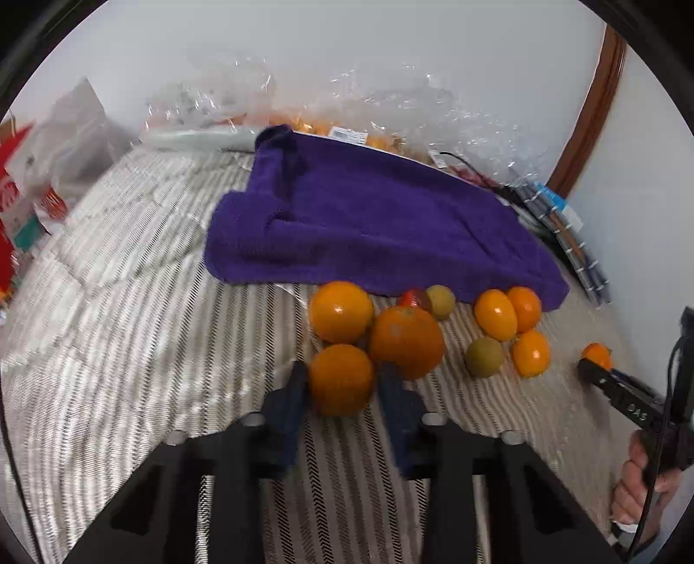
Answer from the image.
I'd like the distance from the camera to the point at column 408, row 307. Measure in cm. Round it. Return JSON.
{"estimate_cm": 14}
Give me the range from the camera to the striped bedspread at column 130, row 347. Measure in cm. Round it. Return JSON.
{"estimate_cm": 11}
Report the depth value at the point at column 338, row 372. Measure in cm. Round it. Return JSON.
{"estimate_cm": 11}
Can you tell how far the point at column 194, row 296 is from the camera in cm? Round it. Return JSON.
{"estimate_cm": 14}
